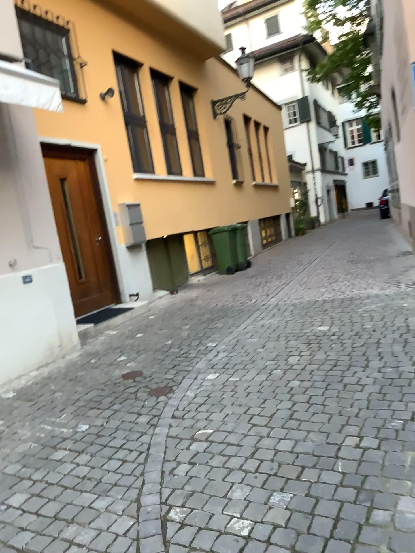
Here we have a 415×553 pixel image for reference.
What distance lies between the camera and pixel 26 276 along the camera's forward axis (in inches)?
183

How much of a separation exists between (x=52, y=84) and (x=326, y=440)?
3655mm

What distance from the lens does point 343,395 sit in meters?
3.02

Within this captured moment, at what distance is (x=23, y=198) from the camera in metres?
4.69

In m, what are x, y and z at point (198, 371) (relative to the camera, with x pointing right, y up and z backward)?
(-0.07, -0.87, -3.97)

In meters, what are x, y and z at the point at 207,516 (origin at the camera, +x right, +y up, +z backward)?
(0.00, -1.11, -2.10)

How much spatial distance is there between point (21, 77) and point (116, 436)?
118 inches

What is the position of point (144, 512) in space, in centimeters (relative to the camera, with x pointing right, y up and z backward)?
(-29, -115, -221)

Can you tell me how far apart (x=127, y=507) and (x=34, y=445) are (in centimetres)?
105

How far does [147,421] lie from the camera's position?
3158 millimetres

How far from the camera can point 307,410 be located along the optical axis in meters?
2.90

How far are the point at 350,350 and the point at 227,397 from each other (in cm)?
119

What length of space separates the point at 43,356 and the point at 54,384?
72 centimetres

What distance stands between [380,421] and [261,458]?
2.37 feet

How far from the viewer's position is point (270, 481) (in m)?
2.26

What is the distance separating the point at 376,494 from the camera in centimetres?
203

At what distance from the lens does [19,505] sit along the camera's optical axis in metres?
2.39

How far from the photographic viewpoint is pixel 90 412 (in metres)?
3.41
